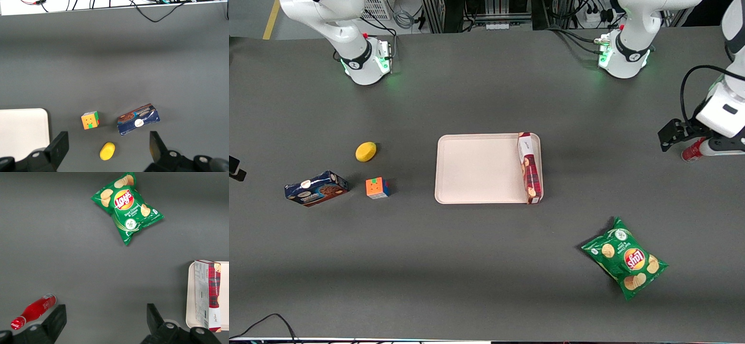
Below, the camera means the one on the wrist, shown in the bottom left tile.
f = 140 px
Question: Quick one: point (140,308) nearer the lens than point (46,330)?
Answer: No.

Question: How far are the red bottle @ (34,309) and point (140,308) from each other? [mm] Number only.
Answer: 371

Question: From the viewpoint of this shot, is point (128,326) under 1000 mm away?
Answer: Yes.

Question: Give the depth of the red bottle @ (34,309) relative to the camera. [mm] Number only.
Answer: 419

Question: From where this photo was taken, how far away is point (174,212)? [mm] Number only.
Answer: 521

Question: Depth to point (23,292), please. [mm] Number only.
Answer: 545

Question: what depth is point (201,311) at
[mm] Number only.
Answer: 497

